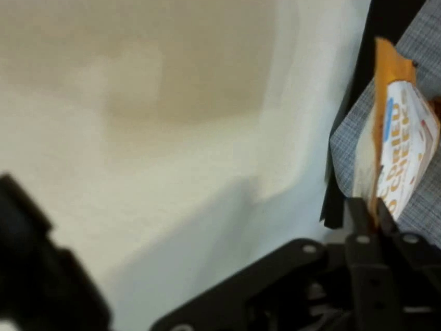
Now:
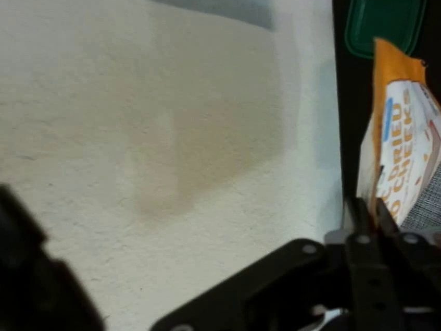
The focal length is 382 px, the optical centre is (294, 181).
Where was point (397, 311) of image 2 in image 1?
on the gripper
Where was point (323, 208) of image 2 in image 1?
[342, 51]
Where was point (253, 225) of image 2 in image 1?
[286, 23]
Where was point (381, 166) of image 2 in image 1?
moved
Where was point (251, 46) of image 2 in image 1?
out of view
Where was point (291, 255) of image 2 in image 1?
on the gripper
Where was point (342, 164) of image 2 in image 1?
[368, 20]
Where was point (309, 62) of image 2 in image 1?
out of view
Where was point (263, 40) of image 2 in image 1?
out of view
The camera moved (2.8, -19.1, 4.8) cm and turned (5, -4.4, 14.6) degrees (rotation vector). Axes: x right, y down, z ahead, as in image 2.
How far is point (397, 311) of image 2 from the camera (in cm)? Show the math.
Match in image 1: it moves with the camera, so can't triangulate
Estimated depth ≈ 8.6 cm
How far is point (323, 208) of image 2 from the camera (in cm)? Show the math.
Match in image 1: (342, 51)
Lens distortion: small
Corrected for the turn = (342, 51) rotated by (-5, 4.4, -14.6) degrees = (340, 75)
Parallax in y = 75 - 208 = -133 px
Pixels from centre = 75 - 181 = -106 px
Depth = (focal length · move down - pixels from centre · move ahead) / parallax = (382 · (-19.1) - (-106) · 4.8) / (-133) = (-7296.2 - (-508.8)) / (-133) = -6787.4 / (-133) = 51.0 cm
